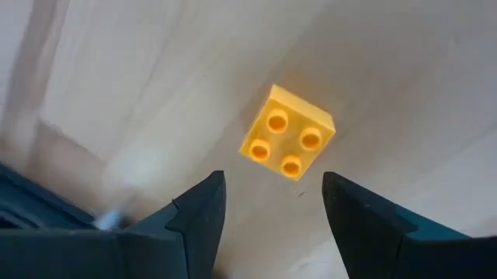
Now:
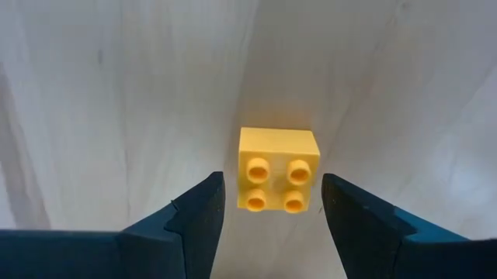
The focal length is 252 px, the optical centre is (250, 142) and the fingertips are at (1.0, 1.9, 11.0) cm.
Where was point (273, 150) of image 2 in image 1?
[297, 110]
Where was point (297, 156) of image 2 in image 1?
[314, 125]
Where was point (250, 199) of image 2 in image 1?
[256, 146]
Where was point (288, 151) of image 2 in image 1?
[309, 117]
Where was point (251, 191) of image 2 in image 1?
[260, 140]
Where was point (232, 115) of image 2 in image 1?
[269, 71]
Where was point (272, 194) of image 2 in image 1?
[276, 152]
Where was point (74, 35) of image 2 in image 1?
out of view
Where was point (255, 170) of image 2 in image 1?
[275, 120]
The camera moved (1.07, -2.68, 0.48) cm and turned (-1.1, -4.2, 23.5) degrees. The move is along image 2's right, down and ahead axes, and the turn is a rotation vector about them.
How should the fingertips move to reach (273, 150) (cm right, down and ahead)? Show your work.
In image 1: (297, 110)
Lens distortion: small
With the camera's turn undone = (297, 110) rotated by (1.1, 4.2, -23.5) degrees = (298, 85)
Disparity in y = 85 - 150 = -65 px
Pixels from centre = 85 - 142 = -57 px
Depth = (focal length * move down - pixels from centre * move ahead) / disparity = (252 * (-2.68) - (-57) * 0.48) / (-65) = (-675.36 - (-27.36)) / (-65) = -648 / (-65) = 10.0 cm
Right of the camera = (x - centre x) * depth / focal length = (273 - 250) * 10.0 / 252 = 0.9 cm
Down from the camera = (y - centre y) * depth / focal length = (150 - 142) * 10.0 / 252 = 0.3 cm
From the fingertips = (right, down, depth) - fingertips = (0.9, 0.3, 10.0) - (1.0, 1.9, 11.0) = (-0.1, -1.6, -1.0) cm
Between the fingers? no
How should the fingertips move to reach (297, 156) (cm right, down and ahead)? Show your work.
In image 1: (314, 125)
Lens distortion: small
With the camera's turn undone = (314, 125) rotated by (1.1, 4.2, -23.5) degrees = (320, 91)
Disparity in y = 91 - 156 = -65 px
Pixels from centre = 91 - 142 = -51 px
Depth = (focal length * move down - pixels from centre * move ahead) / disparity = (252 * (-2.68) - (-51) * 0.48) / (-65) = (-675.36 - (-24.48)) / (-65) = -650.88 / (-65) = 10.0 cm
Right of the camera = (x - centre x) * depth / focal length = (297 - 250) * 10.0 / 252 = 1.9 cm
Down from the camera = (y - centre y) * depth / focal length = (156 - 142) * 10.0 / 252 = 0.6 cm
From the fingertips = (right, down, depth) - fingertips = (1.9, 0.6, 10.0) - (1.0, 1.9, 11.0) = (0.9, -1.3, -1.0) cm
Between the fingers? maybe
